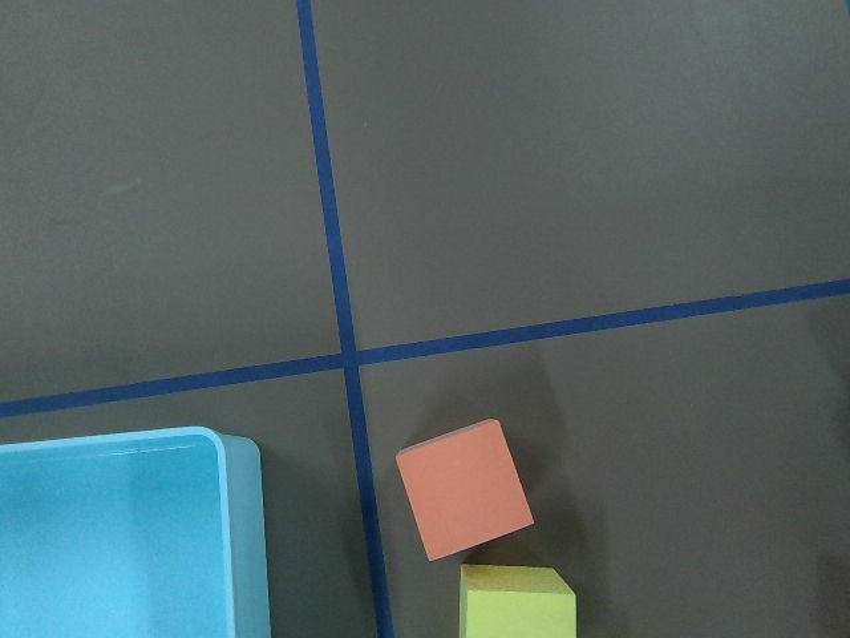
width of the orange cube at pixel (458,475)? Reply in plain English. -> 6.2 centimeters
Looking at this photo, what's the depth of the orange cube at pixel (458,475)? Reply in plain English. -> I'd estimate 35.0 centimeters.
